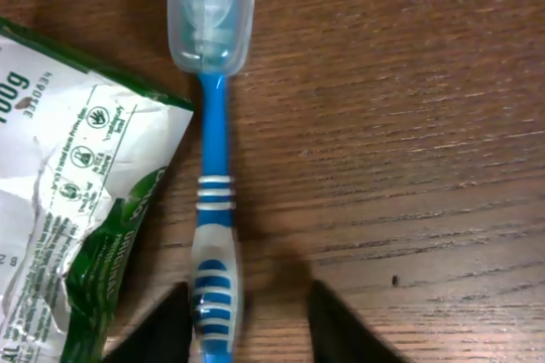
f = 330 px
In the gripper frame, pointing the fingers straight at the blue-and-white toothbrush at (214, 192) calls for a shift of 1.0 centimetres to the left and 3.1 centimetres up.
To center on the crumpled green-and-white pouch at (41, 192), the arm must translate left.
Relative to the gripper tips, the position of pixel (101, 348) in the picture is lower.
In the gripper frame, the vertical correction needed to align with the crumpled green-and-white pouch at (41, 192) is 4.1 centimetres up.
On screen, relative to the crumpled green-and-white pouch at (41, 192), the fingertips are lower.
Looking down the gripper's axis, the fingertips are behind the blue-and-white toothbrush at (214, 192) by 0.7 centimetres.
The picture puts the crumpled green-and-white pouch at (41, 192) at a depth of 6.7 centimetres.
